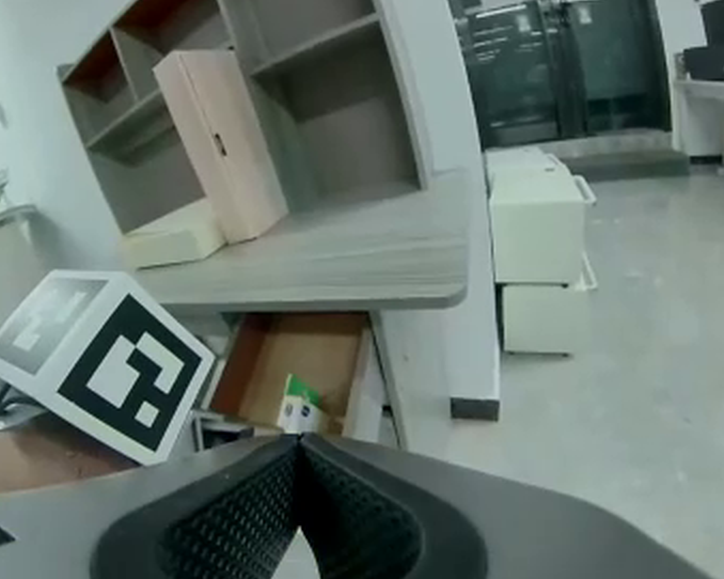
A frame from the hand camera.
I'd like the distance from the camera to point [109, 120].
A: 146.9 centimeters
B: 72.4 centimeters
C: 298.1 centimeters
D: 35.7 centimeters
B
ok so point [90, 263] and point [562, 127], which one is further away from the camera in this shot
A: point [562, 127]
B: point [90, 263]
A
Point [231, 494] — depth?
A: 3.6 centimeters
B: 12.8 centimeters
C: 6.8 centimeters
C
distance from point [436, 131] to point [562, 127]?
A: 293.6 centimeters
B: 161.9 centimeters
A
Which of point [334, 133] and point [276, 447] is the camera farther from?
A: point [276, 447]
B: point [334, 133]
B
